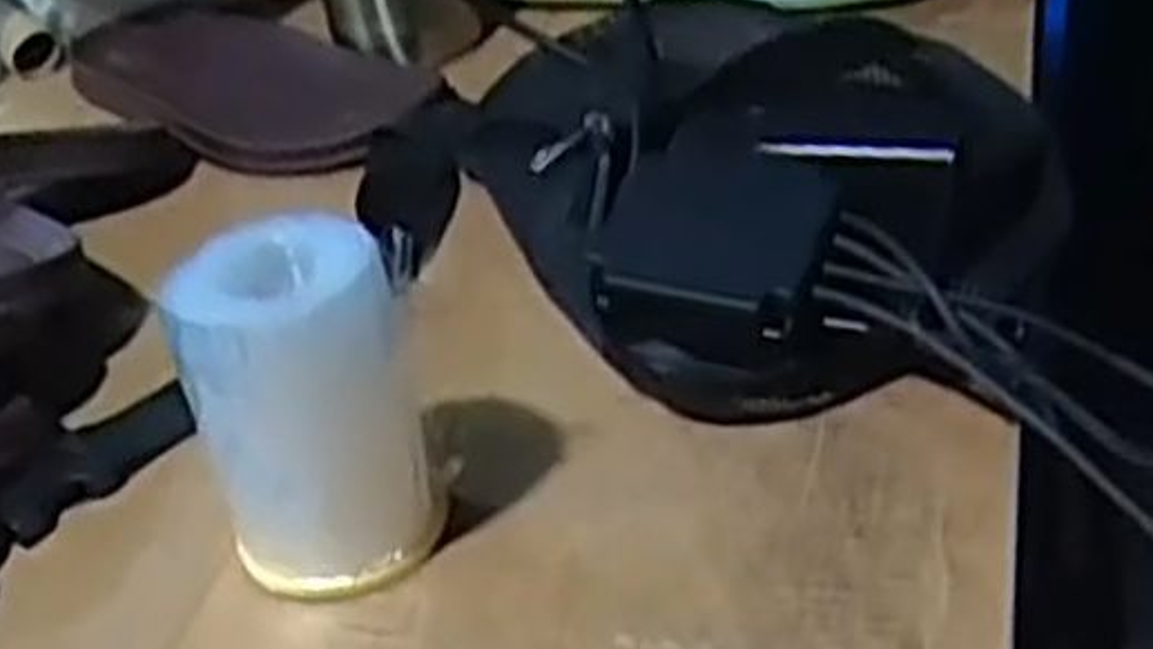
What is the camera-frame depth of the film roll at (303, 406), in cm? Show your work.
Opposite edges: (246, 221), (369, 590)
Real span parallel to the image plane ≈ 12.4 cm
Span in the image = √((369 − 246)² + (590 − 221)²) = 389 px
Focal length ≈ 1640 px
Distance from the camera = focal length × real span ÷ span in the image = 1640 × 12.4 ÷ 389 = 52.3 cm
